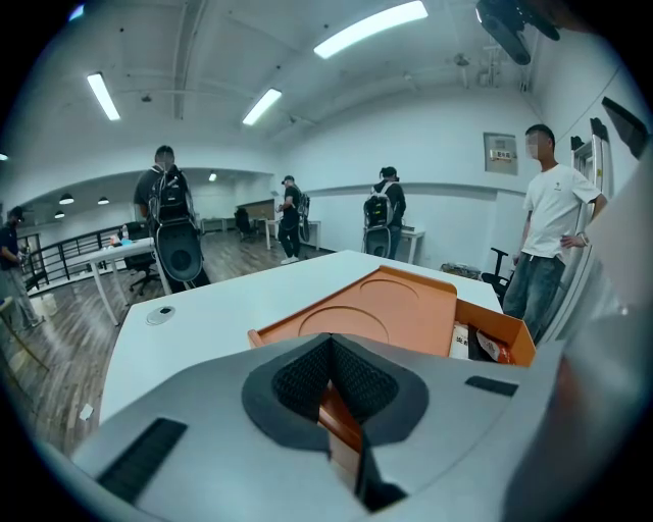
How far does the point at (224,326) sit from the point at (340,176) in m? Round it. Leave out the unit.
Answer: 3.2
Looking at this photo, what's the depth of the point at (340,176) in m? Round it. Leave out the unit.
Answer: 2.9
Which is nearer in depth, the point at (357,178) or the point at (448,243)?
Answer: point at (448,243)
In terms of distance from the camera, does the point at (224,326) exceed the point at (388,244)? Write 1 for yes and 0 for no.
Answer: 0
